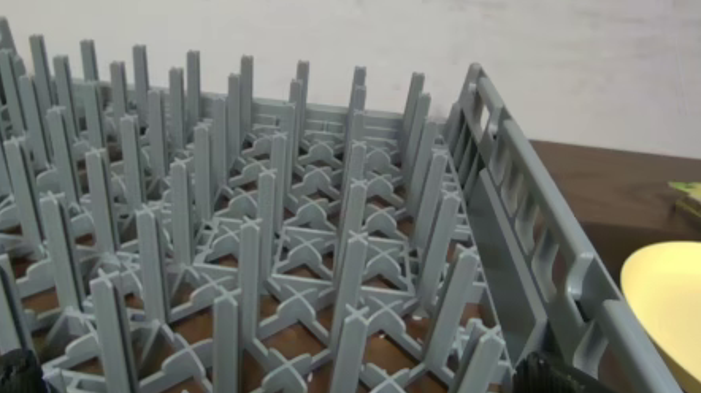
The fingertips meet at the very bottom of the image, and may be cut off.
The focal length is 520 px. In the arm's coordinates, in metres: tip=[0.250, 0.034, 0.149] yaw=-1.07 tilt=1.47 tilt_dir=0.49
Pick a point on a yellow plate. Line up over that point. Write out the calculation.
Yellow plate: at (698, 286)
Spot straight below the gripper: below the image
Gap right in the image ≈ 0.317 m
Gap up in the image ≈ 0.217 m
Image right, in the arm's axes = (cos(yaw), sin(yaw)) = (cos(-1.07), sin(-1.07)) = (0.480, -0.877)
Image up, in the arm's axes = (-sin(yaw), cos(yaw)) = (0.877, 0.480)
Move = gap right * image right + gap up * image up = 0.317 * (0.480, -0.877) + 0.217 * (0.877, 0.480) = (0.342, -0.174) m
New position = tip + move = (0.250, 0.034) + (0.342, -0.174) = (0.592, -0.140) m
Length of the move = sqrt(0.342^2 + (-0.174)^2) = 0.384 m
Lined up to begin with (within 0.02 m)? 0.384 >= 0.02, so no
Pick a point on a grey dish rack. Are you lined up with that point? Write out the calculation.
Grey dish rack: at (394, 248)
Spot straight below the gripper: below the image
Gap right in the image ≈ 0.099 m
Gap up in the image ≈ 0.243 m
Image right, in the arm's axes = (cos(yaw), sin(yaw)) = (cos(-1.07), sin(-1.07)) = (0.480, -0.877)
Image up, in the arm's axes = (-sin(yaw), cos(yaw)) = (0.877, 0.480)
Move = gap right * image right + gap up * image up = 0.099 * (0.480, -0.877) + 0.243 * (0.877, 0.480) = (0.261, 0.030) m
New position = tip + move = (0.250, 0.034) + (0.261, 0.030) = (0.511, 0.064) m
Length of the move = sqrt(0.261^2 + 0.030^2) = 0.263 m
Lined up (within 0.02 m)? 0.263 >= 0.02, so no
